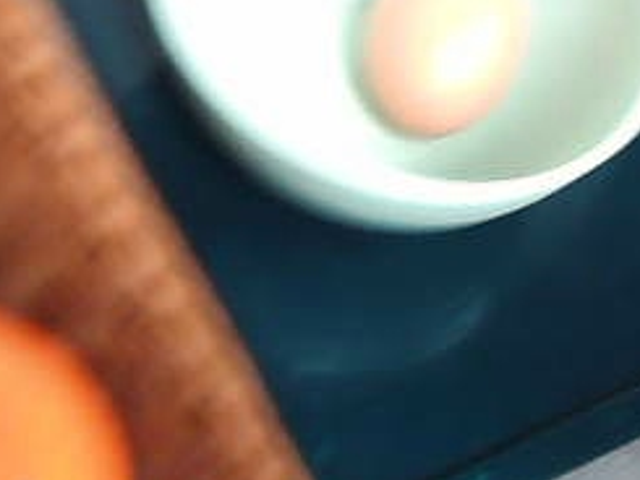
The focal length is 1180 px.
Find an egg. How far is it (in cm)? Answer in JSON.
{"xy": [450, 16], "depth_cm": 34.7}
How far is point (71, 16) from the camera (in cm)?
35.2
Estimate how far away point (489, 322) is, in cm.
33.4
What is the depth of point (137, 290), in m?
0.25
